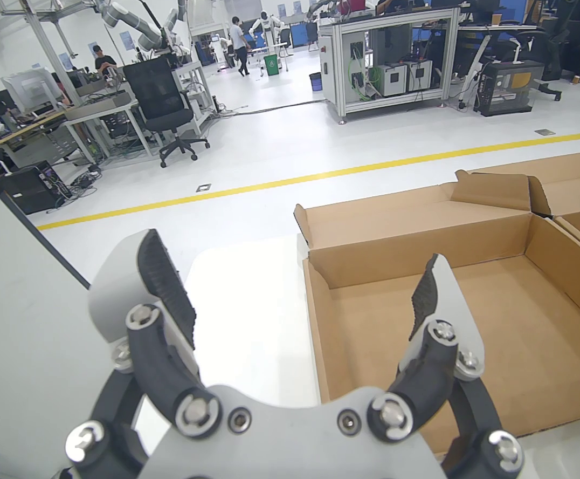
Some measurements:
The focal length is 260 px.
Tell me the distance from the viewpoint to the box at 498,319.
Approximately 0.29 metres.
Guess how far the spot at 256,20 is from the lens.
Approximately 5.34 metres.
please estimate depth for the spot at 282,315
Approximately 0.37 metres.
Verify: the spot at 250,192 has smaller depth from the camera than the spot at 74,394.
No.
